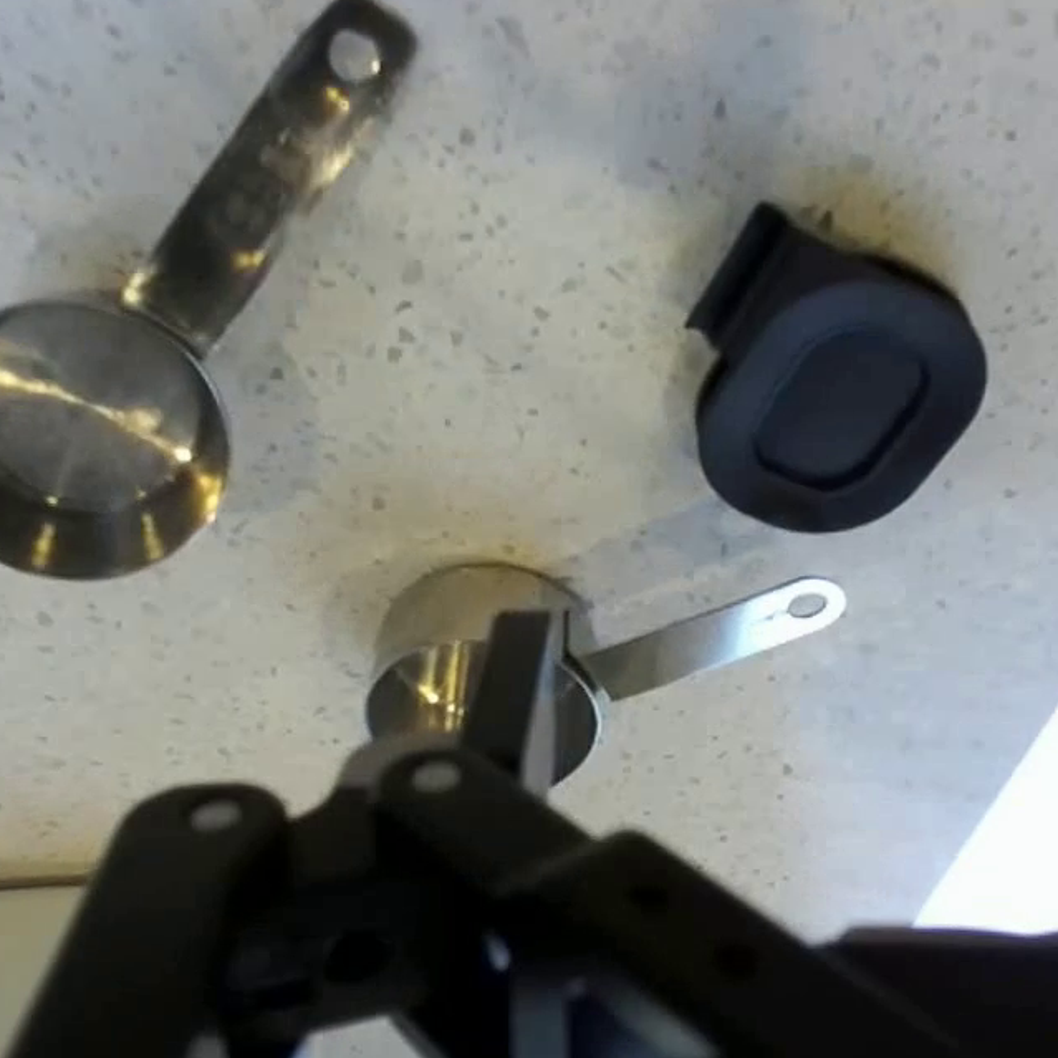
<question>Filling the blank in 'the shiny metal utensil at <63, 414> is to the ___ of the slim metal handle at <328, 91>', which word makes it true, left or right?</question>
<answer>left</answer>
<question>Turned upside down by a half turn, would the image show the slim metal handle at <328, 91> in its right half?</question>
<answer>yes</answer>
